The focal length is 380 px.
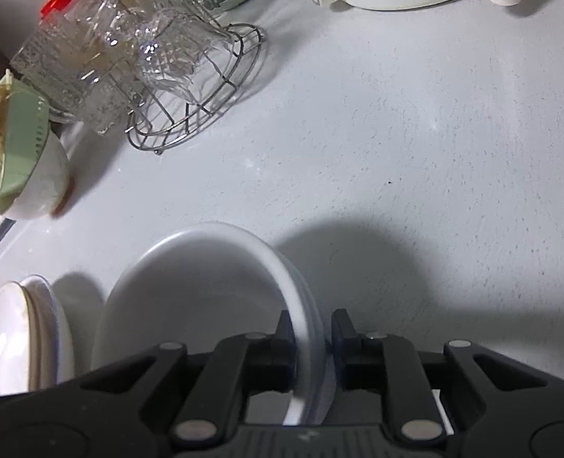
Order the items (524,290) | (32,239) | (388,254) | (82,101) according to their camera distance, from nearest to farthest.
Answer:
(524,290)
(388,254)
(82,101)
(32,239)

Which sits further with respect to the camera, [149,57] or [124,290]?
[149,57]

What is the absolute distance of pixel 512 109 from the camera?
0.182m

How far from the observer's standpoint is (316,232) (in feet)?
0.704

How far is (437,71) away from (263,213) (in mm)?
147

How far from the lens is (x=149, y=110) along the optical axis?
1.263 feet

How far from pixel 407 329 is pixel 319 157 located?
0.121 meters

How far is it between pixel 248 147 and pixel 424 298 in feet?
0.552

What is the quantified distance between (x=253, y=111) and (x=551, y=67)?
21.9 centimetres

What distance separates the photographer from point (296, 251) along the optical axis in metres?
0.216

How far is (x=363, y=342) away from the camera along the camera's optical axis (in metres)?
0.099

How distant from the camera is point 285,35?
1.060 ft

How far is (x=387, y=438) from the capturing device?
0.054 m

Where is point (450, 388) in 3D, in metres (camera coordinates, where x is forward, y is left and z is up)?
(0.080, -0.040, -0.038)

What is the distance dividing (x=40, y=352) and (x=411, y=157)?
0.922 feet

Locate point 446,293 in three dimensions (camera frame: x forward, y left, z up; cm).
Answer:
(16.4, -7.5, -3.0)

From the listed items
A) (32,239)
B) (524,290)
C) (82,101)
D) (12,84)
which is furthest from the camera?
(32,239)

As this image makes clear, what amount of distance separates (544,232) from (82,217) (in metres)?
0.399

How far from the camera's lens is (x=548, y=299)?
137mm

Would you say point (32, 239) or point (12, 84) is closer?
point (12, 84)

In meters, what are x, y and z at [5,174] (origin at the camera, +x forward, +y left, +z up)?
(0.306, 0.275, 0.053)

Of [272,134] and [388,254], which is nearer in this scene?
[388,254]

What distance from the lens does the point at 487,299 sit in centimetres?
15.2
